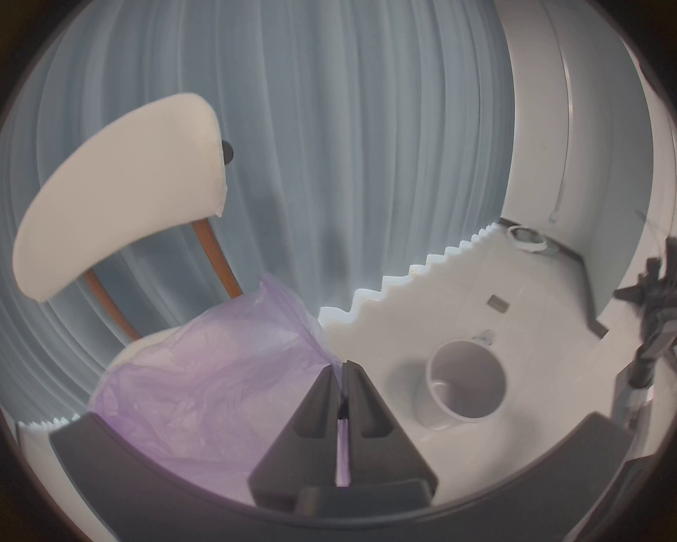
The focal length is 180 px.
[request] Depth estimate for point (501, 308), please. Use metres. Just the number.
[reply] 0.754
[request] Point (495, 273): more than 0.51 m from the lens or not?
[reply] yes
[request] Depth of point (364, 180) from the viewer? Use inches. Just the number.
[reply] 25.1
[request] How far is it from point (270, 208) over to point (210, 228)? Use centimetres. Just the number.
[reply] 20.4
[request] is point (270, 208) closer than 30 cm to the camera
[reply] no
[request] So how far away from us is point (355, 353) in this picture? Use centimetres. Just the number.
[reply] 68.2
